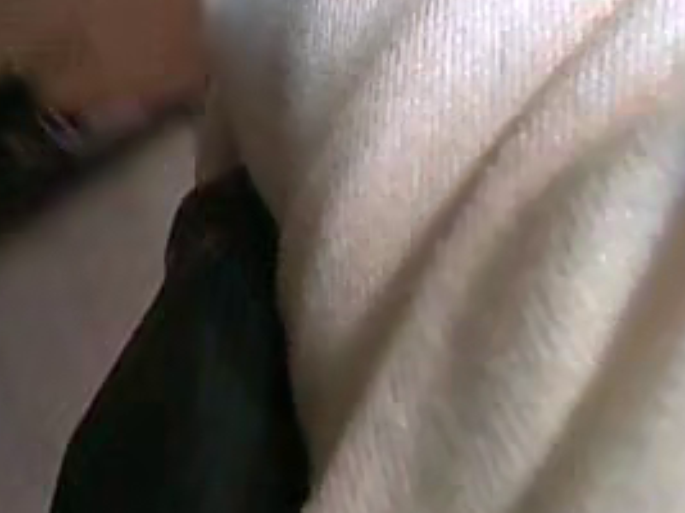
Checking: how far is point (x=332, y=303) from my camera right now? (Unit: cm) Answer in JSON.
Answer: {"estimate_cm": 6.4}
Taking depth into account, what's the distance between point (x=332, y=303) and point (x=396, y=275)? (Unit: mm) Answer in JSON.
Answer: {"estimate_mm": 4}
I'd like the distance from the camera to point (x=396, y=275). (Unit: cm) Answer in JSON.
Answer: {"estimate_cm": 6.2}
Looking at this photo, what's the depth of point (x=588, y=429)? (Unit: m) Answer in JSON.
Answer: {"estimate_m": 0.058}
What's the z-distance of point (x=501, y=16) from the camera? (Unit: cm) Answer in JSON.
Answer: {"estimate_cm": 6.5}
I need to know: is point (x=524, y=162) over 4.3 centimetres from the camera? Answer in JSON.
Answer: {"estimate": true}
